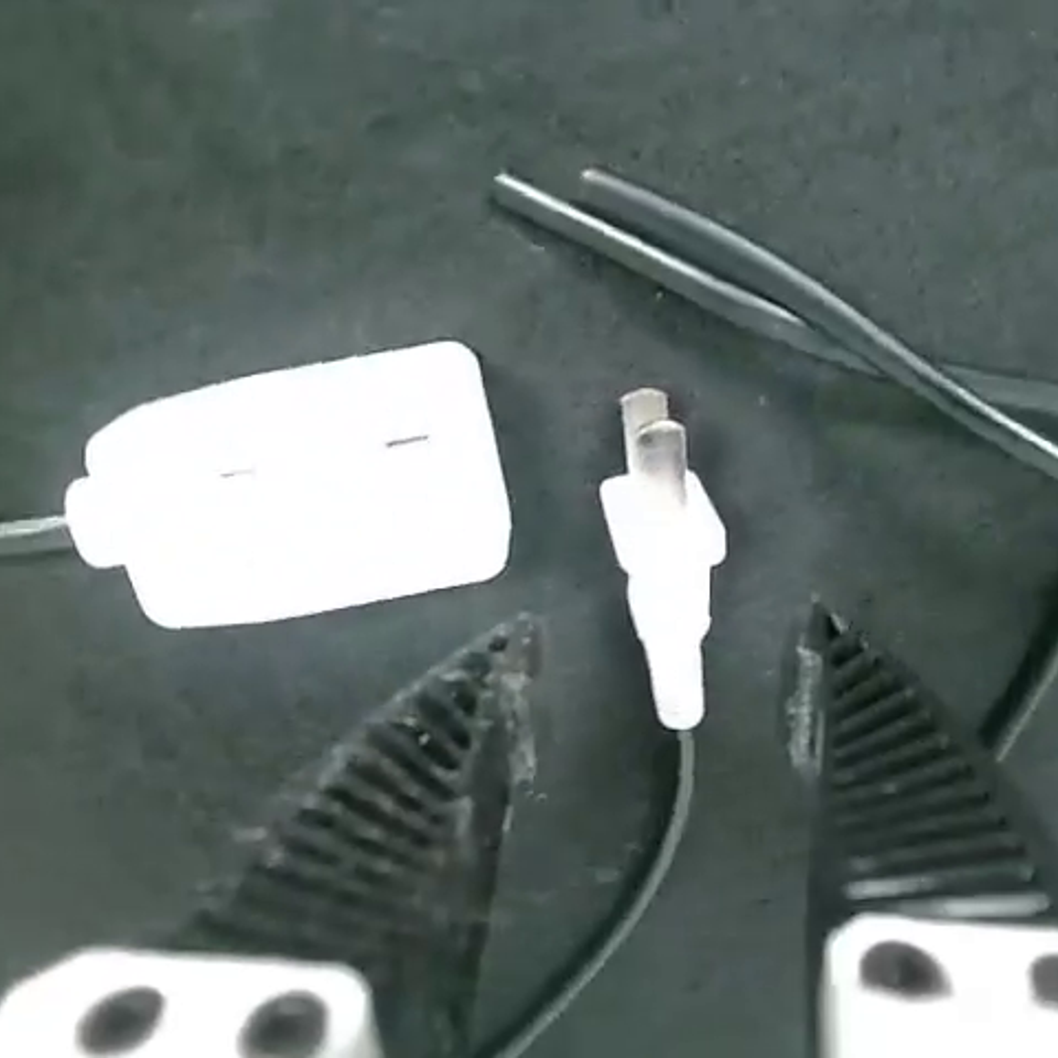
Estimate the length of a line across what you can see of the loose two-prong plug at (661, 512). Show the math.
Physical size ≈ 4.5 cm
Edge pixels: (630, 393), (702, 668)
Size in the image = √((702 − 630)² + (668 − 393)²) = 284 px
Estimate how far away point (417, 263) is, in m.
0.136
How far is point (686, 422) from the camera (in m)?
0.148
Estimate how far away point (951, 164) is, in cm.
14.0
